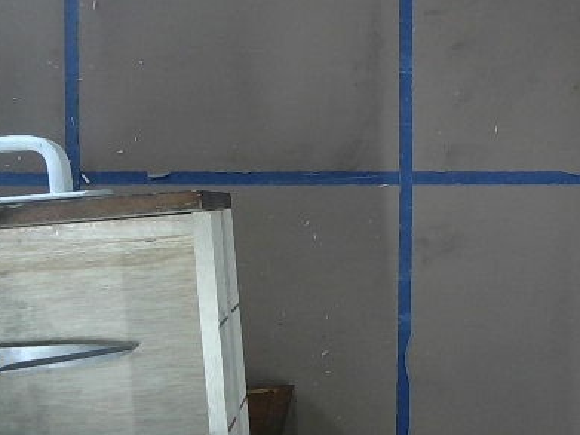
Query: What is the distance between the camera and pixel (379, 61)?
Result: 48.9 centimeters
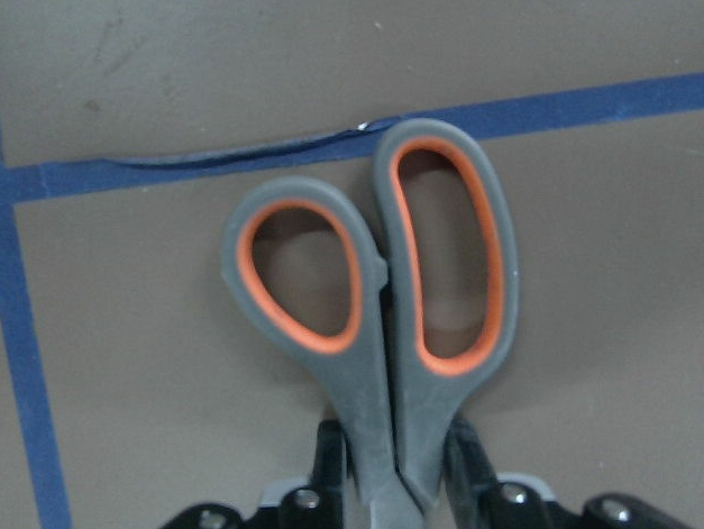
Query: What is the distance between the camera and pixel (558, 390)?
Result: 16.0 centimeters
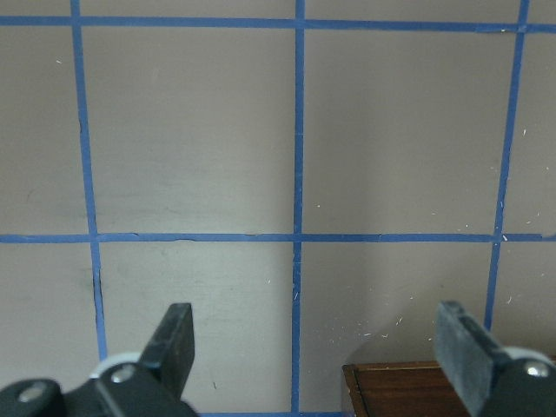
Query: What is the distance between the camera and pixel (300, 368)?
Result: 50.4 centimeters
